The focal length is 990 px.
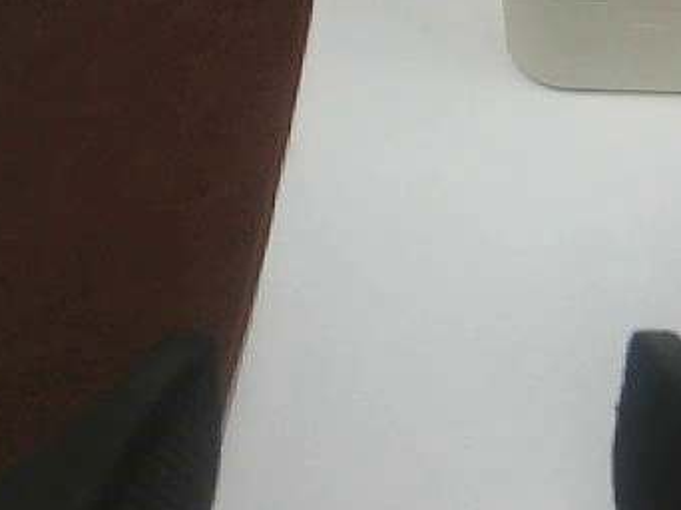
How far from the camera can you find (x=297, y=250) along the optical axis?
41.9cm

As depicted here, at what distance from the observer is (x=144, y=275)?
0.417 m

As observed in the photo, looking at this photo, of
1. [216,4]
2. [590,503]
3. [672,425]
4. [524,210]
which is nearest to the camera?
[672,425]

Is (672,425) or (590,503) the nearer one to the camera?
(672,425)

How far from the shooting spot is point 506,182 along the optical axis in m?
0.430

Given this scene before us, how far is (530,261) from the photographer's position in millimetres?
407

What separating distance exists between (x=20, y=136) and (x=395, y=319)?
195mm

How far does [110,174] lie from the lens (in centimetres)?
44.7

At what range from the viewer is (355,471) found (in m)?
0.367

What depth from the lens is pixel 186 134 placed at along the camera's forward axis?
1.497 ft

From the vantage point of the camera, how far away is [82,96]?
1.553ft

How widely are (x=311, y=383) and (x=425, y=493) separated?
0.195 feet

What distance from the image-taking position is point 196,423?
11.1 centimetres

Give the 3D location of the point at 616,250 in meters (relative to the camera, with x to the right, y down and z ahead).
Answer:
(0.114, -0.002, 0.407)

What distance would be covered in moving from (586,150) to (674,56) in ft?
0.183

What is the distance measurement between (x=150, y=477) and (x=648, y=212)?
35.4cm

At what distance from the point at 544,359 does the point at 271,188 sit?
0.139 m

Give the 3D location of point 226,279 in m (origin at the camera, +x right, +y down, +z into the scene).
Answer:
(-0.046, 0.010, 0.413)

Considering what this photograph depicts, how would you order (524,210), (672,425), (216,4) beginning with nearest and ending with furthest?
(672,425) < (524,210) < (216,4)

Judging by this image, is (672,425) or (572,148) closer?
(672,425)

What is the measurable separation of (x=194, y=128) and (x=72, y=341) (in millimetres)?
112

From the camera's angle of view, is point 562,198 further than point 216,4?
No

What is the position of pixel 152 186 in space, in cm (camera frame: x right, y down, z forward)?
(-8.2, -3.0, 44.2)
